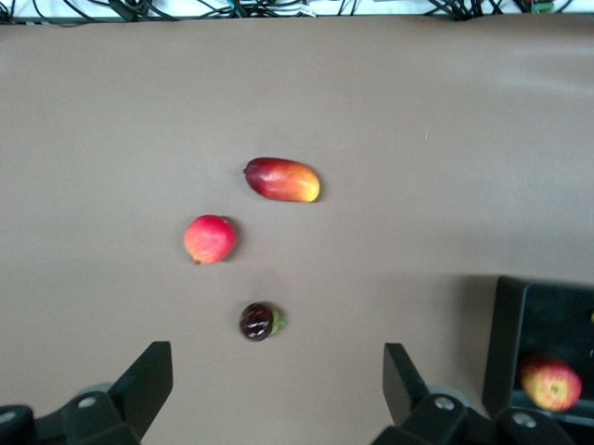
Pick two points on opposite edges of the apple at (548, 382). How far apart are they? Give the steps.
Real size ≈ 7.3 cm
Edges: (531, 400), (566, 364)
Apparent size = √((566 − 531)² + (400 − 364)²) = 50 px
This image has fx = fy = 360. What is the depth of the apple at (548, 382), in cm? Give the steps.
Depth = focal length × real size ÷ apparent size = 360 × 7.3 ÷ 50 = 52.6 cm
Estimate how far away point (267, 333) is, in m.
0.580
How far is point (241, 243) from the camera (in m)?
0.622
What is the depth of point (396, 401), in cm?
12.9
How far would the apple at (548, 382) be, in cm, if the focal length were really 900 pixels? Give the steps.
Depth = focal length × real size ÷ apparent size = 900 × 7.3 ÷ 50 = 131.4 cm
